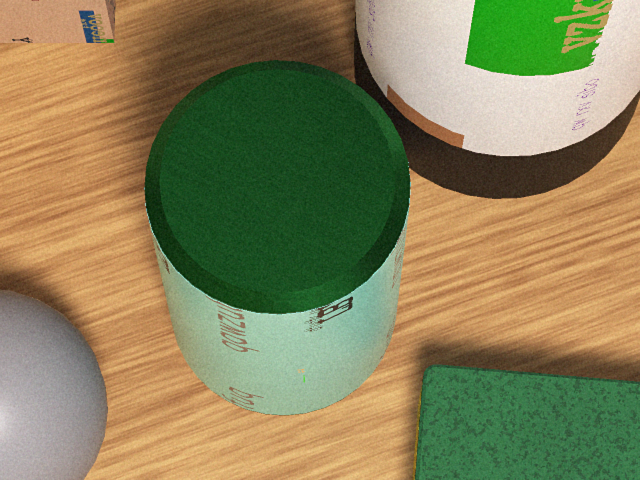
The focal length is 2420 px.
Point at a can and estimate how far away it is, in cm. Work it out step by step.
Position in the image: (279, 233)
Endpoints: (150, 229), (404, 246)
Apparent size = √((404 - 150)² + (246 - 229)²) = 255 px
Physical size ≈ 6.4 cm
Depth = focal length · physical size / apparent size = 2420 · 6.4 / 255 = 60.7 cm
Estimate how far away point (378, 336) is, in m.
0.665
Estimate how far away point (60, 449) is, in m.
0.646
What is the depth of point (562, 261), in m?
0.716
